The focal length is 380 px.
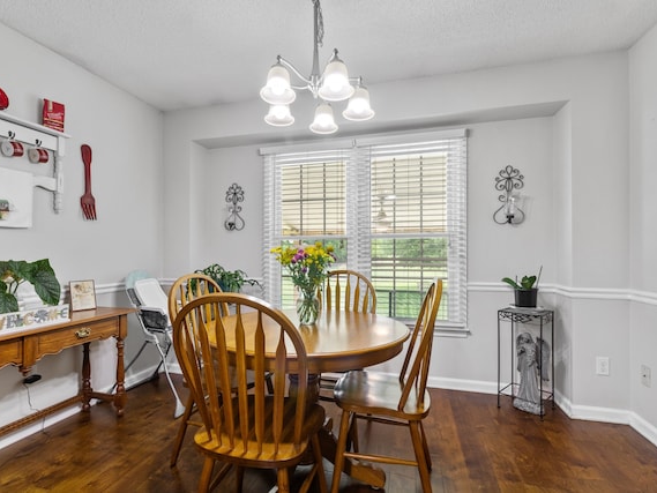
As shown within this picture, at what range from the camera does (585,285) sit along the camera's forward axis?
2.70 metres

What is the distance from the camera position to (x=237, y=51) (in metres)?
2.61

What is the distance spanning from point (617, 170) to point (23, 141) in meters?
3.91

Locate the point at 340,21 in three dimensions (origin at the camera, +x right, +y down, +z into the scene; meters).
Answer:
(0.07, -1.36, 2.28)

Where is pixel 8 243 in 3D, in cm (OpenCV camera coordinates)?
(-198, -2, 225)

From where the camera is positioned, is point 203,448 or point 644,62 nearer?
point 203,448

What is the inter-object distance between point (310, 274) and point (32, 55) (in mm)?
2365

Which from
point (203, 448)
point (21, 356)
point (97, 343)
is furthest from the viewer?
point (97, 343)

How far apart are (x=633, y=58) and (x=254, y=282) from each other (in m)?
3.32

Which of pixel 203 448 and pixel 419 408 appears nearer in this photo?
pixel 203 448

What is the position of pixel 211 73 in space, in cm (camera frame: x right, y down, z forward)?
(-92, -136, 292)

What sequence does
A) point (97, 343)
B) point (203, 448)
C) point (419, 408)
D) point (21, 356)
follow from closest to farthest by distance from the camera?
point (203, 448) < point (419, 408) < point (21, 356) < point (97, 343)

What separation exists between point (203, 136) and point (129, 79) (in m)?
0.76

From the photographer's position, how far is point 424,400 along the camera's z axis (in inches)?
66.7

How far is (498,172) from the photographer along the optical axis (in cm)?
311

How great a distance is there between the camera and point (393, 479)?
1877 millimetres

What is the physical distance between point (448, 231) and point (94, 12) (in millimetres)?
2902

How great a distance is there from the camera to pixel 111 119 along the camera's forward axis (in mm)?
3058

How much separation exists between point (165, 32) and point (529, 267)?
10.3 feet

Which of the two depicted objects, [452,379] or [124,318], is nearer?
[124,318]

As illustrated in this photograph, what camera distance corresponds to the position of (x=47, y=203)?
2.53m

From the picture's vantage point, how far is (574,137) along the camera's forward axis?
108 inches

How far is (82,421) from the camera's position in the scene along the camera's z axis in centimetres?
247
